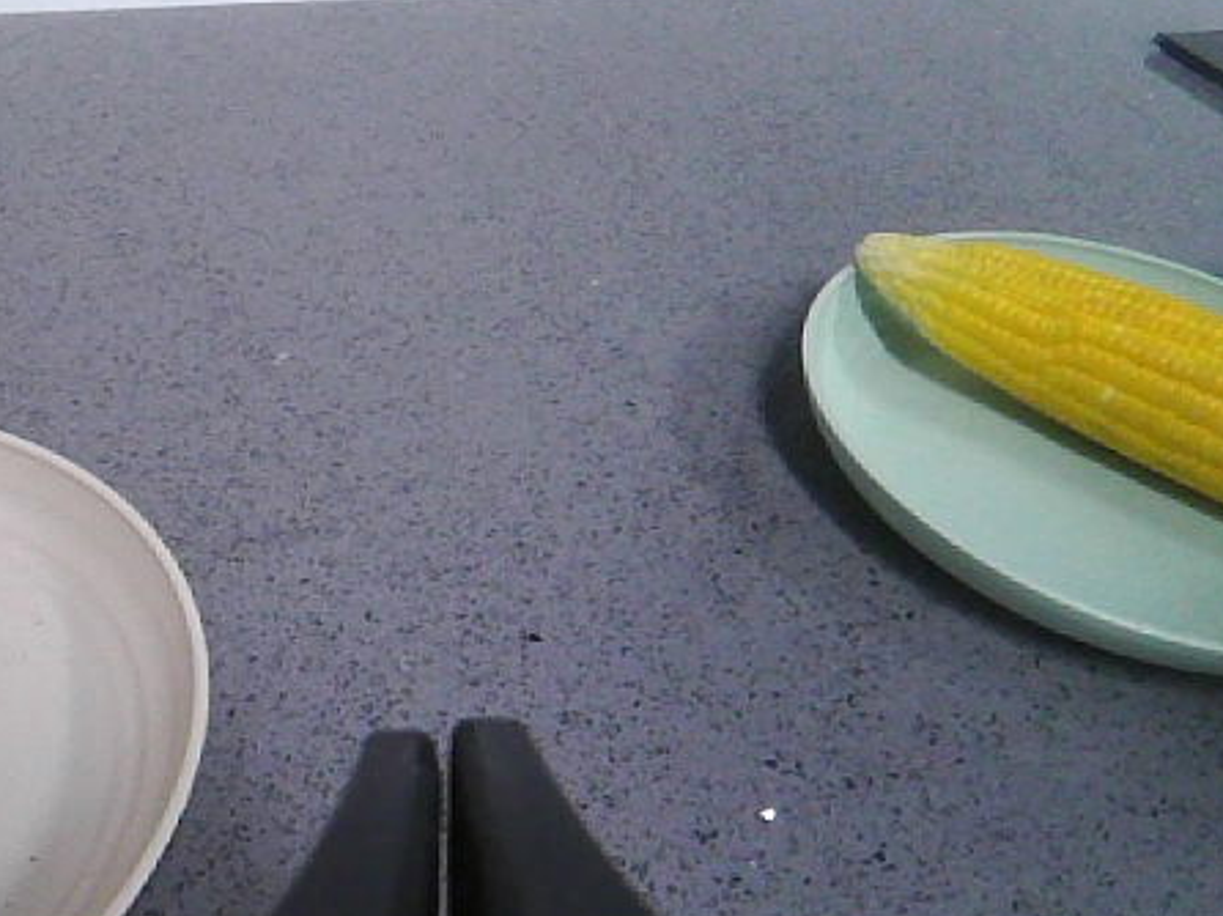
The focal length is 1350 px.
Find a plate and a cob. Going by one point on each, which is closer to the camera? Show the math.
Plate: at (26, 752), depth ≈ 28.6 cm
Cob: at (1196, 396), depth ≈ 38.8 cm
Compare the depths: 28.6 < 38.8
Closer: plate
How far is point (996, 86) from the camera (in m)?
0.603
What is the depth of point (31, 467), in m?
0.333
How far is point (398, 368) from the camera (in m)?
0.414
